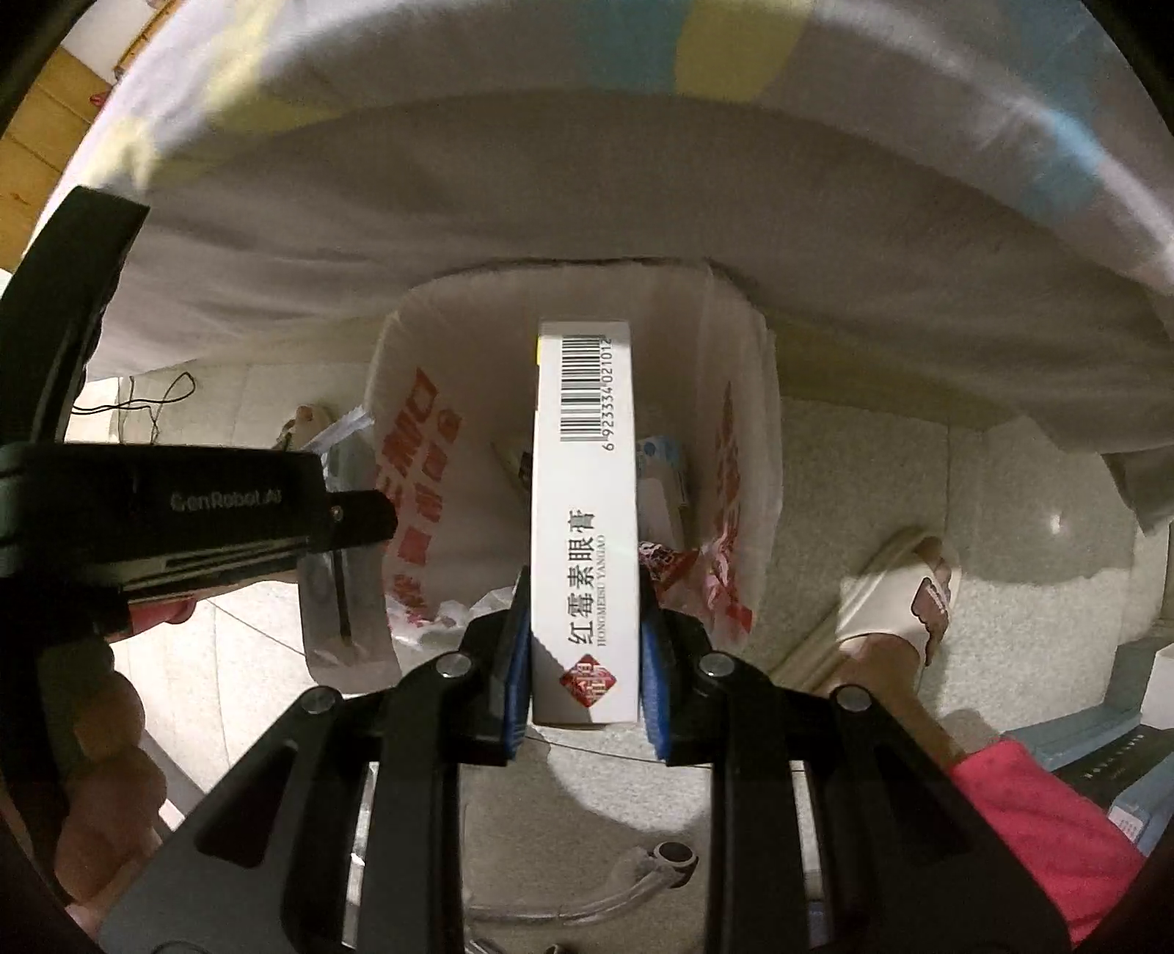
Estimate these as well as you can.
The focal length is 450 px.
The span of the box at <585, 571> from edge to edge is 0.9 inches.
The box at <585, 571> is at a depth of 3.8 inches.
